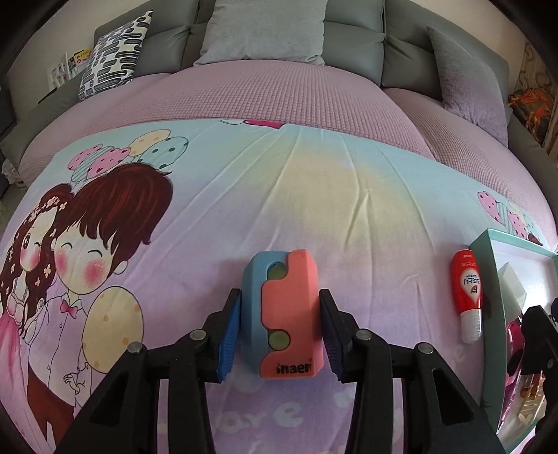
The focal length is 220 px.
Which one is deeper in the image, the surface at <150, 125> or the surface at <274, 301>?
the surface at <150, 125>
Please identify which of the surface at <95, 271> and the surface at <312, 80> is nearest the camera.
the surface at <95, 271>
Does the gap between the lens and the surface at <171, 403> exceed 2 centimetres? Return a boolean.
true
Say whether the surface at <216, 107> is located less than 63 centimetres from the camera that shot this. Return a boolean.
true
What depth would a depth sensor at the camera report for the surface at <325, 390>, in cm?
9.6 centimetres
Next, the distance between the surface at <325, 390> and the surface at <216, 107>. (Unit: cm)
36.7 centimetres
